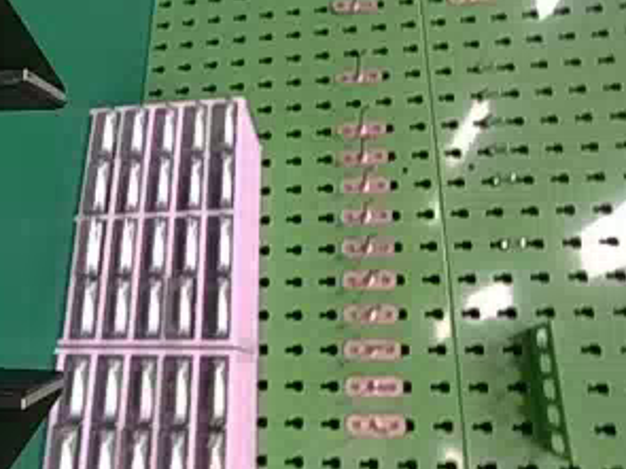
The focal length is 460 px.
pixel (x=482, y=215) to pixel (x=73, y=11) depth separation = 11.3 cm
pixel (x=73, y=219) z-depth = 57.4 cm
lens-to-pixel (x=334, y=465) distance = 62.9 cm
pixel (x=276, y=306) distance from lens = 67.8 cm
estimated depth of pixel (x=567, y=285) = 66.7 cm
